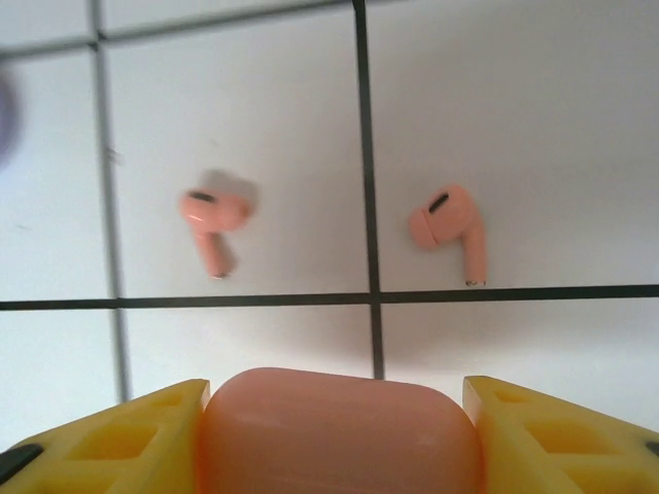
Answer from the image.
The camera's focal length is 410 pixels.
- point column 38, row 358 range from camera: 0.166 m
- the table near column 515, row 124 depth from viewpoint: 0.127 m
- range to point column 37, row 156: 0.161 m
- depth to point column 189, row 16: 0.146 m
- closer to viewer point column 555, row 428 vs point column 369, row 191: Point column 555, row 428
- distance from point column 189, row 16 to the table near column 515, row 124: 0.119 m
